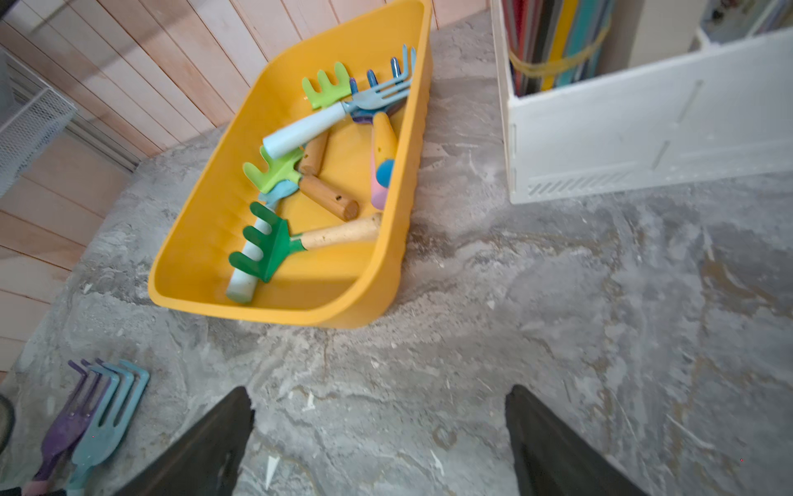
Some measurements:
In this wrist camera shot, should the yellow-orange plastic storage box at (206, 224) be moved to the right or to the left to line up with the gripper?
Right.
Which way across the photo must the tangled rakes at (325, 196) be dragged so that it reaches the yellow-orange plastic storage box at (206, 224)? Answer right or left.
Left.
